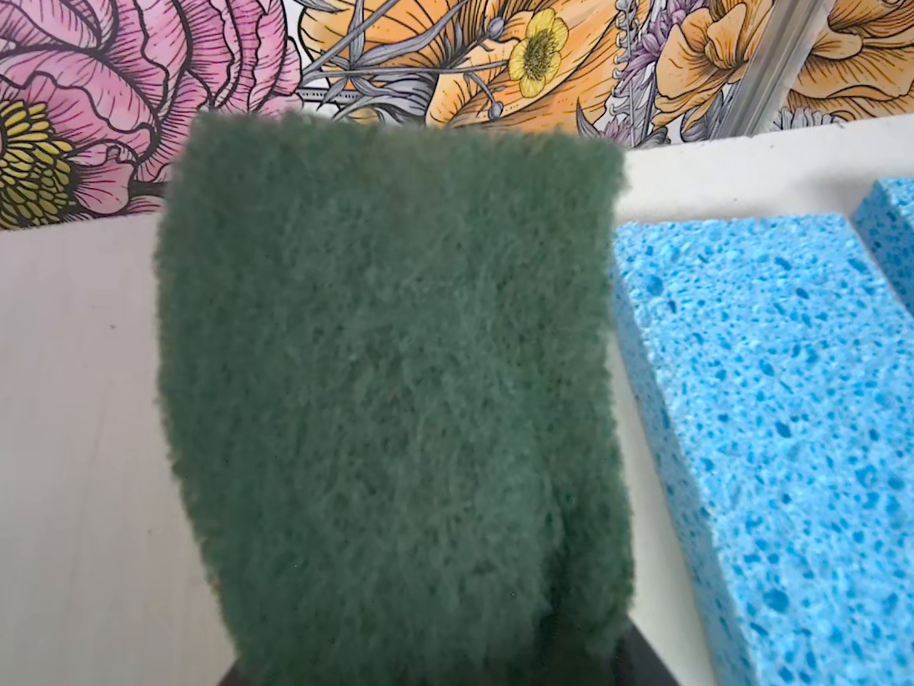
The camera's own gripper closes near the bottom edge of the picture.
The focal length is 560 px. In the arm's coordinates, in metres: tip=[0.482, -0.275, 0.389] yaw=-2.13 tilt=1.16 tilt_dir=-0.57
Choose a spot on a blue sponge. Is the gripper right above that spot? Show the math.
Blue sponge: at (899, 597)
Going straight down, the gripper lands at: (443, 675)
Offset right in the image ≈ 0.090 m
Offset up in the image ≈ 0.009 m
Image right, in the arm's axes = (cos(yaw), sin(yaw)) = (cos(-2.13), sin(-2.13)) = (-0.531, -0.848)
Image up, in the arm's axes = (-sin(yaw), cos(yaw)) = (0.848, -0.531)
Move = offset right · image right + offset up · image up = 0.090 · (-0.531, -0.848) + 0.009 · (0.848, -0.531) = (-0.040, -0.081) m
Target = tip + move = (0.482, -0.275) + (-0.040, -0.081) = (0.442, -0.356) m
Distance to move = √((-0.040)² + (-0.081)²) = 0.090 m
Lined up (within 0.02 m)? 0.090 ≥ 0.02, so no
